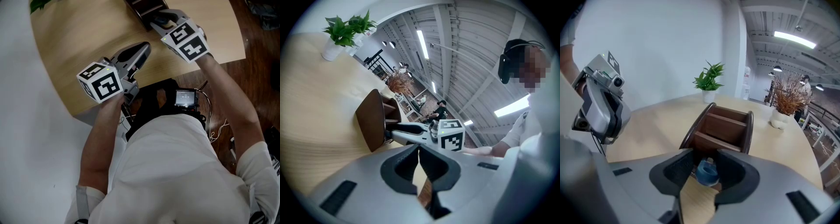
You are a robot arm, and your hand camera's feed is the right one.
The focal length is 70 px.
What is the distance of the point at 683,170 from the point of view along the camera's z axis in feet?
0.24

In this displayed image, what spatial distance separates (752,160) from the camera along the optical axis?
5.6 centimetres

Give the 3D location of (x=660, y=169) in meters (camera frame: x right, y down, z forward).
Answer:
(-0.035, 0.051, 0.051)

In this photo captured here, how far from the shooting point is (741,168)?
2.05 inches

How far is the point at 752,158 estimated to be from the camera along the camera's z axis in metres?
0.06

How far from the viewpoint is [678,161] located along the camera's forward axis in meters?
0.07

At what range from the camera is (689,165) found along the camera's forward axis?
87 mm

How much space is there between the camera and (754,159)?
57 millimetres

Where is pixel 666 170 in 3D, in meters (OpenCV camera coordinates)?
(-0.031, 0.053, 0.054)

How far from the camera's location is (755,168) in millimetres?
45

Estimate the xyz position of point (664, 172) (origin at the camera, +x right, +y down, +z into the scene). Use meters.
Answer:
(-0.032, 0.053, 0.051)

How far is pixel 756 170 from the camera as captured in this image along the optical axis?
0.04 meters
